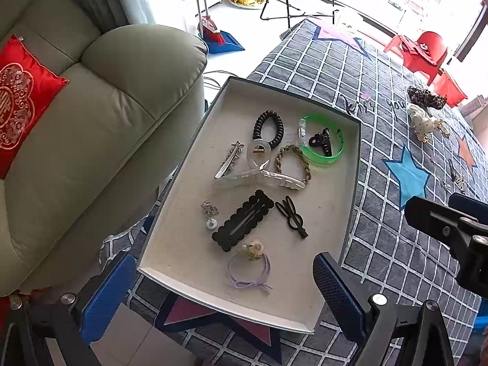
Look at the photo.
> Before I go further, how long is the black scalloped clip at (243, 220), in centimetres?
8.1 centimetres.
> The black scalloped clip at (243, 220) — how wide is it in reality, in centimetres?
2.8 centimetres.
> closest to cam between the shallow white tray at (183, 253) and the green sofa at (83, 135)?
The shallow white tray.
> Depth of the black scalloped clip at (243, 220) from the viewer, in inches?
9.8 inches.
